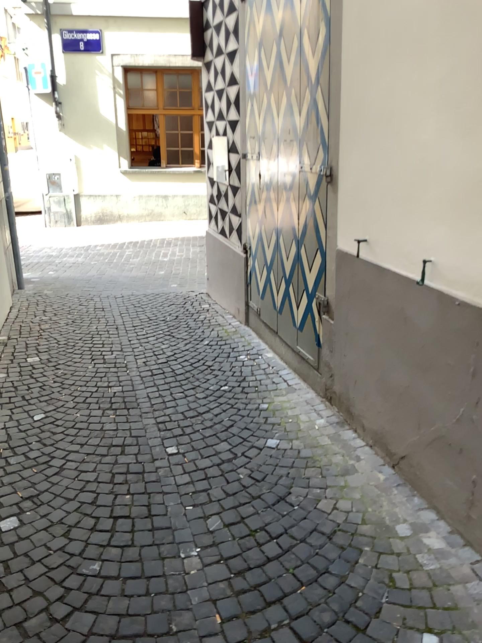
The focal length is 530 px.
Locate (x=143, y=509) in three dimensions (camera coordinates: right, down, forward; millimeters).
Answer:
(-439, 884, 2414)

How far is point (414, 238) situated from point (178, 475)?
1605 mm

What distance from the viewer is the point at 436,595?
1.91 m

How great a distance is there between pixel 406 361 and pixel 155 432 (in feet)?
4.94

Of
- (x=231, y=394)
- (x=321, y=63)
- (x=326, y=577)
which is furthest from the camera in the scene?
(x=231, y=394)

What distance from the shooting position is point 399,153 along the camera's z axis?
2.29m

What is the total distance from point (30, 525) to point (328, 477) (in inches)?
54.3

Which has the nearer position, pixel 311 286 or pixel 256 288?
pixel 311 286

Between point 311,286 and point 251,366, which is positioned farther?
point 251,366

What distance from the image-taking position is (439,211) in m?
2.11

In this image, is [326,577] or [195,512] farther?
[195,512]

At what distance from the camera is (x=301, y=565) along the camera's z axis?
208 centimetres

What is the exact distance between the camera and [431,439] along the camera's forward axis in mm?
2285

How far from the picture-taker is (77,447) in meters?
2.89

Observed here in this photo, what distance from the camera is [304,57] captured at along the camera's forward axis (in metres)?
3.06

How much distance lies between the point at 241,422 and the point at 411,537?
4.21 ft

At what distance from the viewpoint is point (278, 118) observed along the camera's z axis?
3.57 metres

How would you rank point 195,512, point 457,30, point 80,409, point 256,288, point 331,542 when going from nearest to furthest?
point 457,30 → point 331,542 → point 195,512 → point 80,409 → point 256,288

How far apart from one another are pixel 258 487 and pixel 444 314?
3.95ft

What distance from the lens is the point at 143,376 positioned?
3875 millimetres

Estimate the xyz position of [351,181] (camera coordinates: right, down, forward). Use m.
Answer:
(0.57, -0.69, 2.75)

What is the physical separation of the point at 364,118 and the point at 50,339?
3.24m

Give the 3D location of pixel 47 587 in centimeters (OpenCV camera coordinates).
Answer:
(-70, 100, 195)
